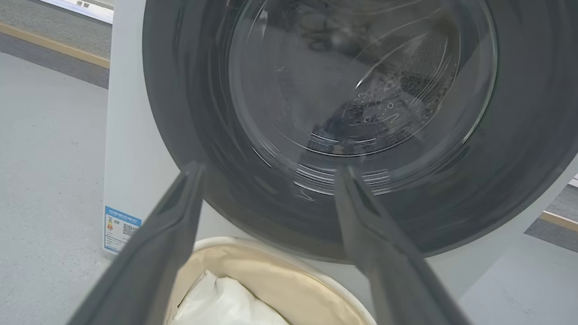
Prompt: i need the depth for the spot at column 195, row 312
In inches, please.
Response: approx. 20.1 in

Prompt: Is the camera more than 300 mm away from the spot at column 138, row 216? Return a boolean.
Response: true

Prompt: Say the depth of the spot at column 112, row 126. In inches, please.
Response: approx. 18.2 in

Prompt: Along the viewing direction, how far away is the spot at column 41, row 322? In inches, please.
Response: approx. 20.3 in

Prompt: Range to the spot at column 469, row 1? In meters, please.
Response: approx. 0.330 m

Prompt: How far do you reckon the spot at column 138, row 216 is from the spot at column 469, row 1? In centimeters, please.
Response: approx. 56.1 cm

